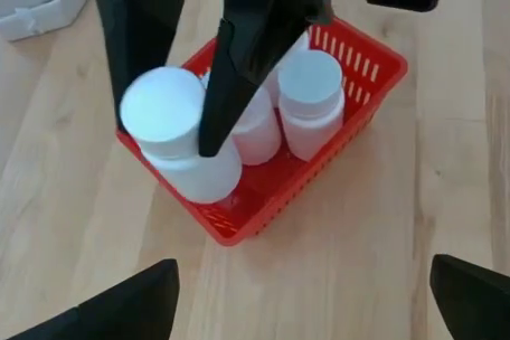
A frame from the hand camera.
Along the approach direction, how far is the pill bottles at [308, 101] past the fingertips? ~10.5 centimeters
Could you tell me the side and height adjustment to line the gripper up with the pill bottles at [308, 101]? 1.0 centimeters to the right; 4.1 centimeters up
